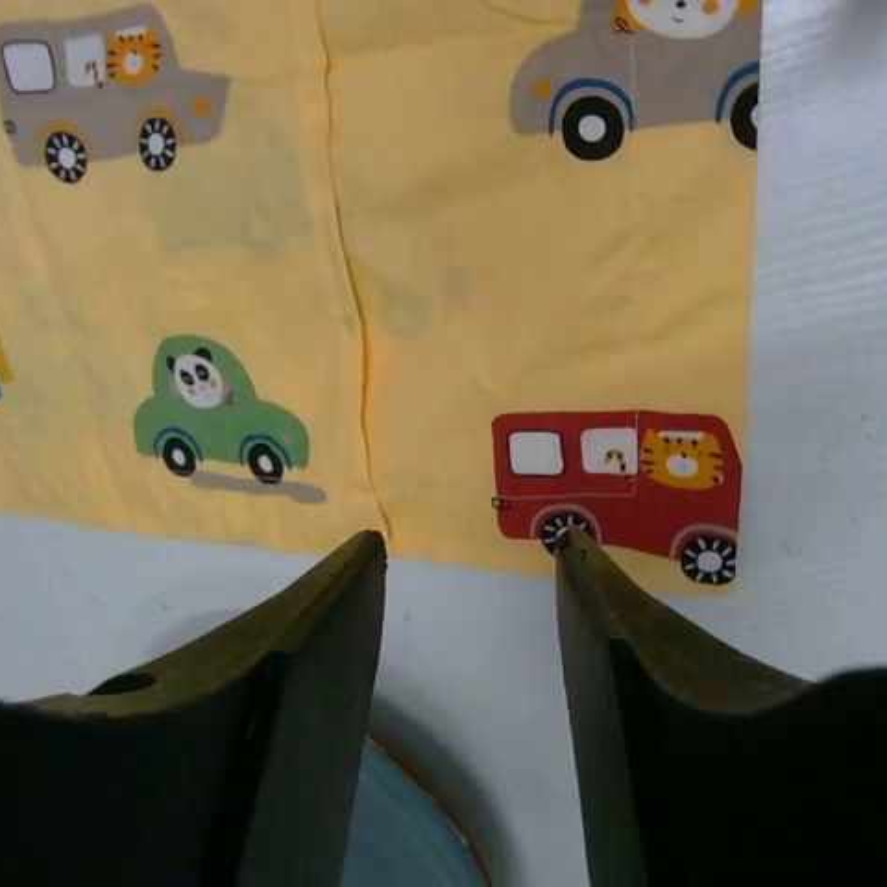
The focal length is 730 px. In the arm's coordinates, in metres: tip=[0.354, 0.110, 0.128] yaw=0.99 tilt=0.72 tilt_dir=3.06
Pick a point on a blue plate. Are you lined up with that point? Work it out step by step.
Blue plate: pixel (403, 841)
Where the gripper would land if it went straight down: (595, 435)
Error right in the image ≈ -0.075 m
Error up in the image ≈ -0.178 m
Image right, in the arm's axes = (cos(yaw), sin(yaw)) = (cos(0.99), sin(0.99)) = (0.549, 0.836)
Image up, in the arm's axes = (-sin(yaw), cos(yaw)) = (-0.836, 0.549)
Move = error right × image right + error up × image up = -0.075 × (0.549, 0.836) + (-0.178) × (-0.836, 0.549) = (0.108, -0.160) m
Target = tip + move = (0.354, 0.110) + (0.108, -0.160) = (0.462, -0.050) m
Length of the move = √(0.108² + (-0.160)²) = 0.193 m
Lined up (within 0.02 m)? 0.193 ≥ 0.02, so no
